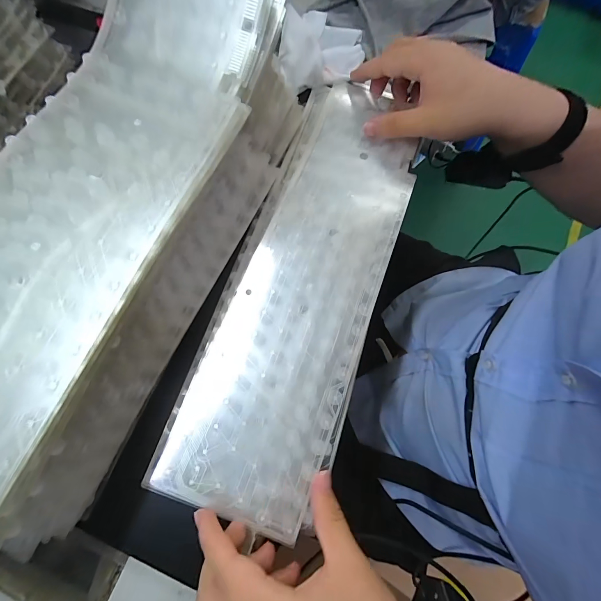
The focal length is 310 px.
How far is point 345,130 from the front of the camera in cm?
31.6

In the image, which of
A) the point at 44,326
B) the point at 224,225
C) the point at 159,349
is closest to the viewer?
the point at 44,326

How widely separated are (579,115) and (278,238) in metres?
0.291

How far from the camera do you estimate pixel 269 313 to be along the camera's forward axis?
25.6 centimetres

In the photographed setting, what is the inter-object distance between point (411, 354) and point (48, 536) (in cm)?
36.2

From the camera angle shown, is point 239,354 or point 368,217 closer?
point 239,354

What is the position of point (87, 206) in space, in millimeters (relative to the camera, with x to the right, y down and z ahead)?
(-125, -55, 181)

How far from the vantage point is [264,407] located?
0.241m

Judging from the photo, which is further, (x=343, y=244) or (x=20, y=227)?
(x=343, y=244)

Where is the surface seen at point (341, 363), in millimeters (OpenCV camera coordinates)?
(33, 50, 246)

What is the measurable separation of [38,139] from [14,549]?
9.91 inches

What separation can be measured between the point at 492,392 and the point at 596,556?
0.391ft

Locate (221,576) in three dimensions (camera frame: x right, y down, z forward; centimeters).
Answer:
(-4.6, 16.3, 18.1)

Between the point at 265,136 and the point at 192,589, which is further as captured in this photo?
the point at 265,136

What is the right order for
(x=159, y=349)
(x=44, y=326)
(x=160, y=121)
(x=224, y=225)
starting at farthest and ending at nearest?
1. (x=224, y=225)
2. (x=159, y=349)
3. (x=160, y=121)
4. (x=44, y=326)

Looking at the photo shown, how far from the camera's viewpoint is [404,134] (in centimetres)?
29.8

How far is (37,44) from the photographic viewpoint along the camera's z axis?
0.312 meters

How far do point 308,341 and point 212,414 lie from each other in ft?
0.308

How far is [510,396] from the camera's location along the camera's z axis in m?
0.250

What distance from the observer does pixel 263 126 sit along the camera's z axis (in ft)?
0.929

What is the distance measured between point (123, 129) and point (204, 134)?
0.052m

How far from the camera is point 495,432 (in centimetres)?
25.1

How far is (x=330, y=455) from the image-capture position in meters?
0.235
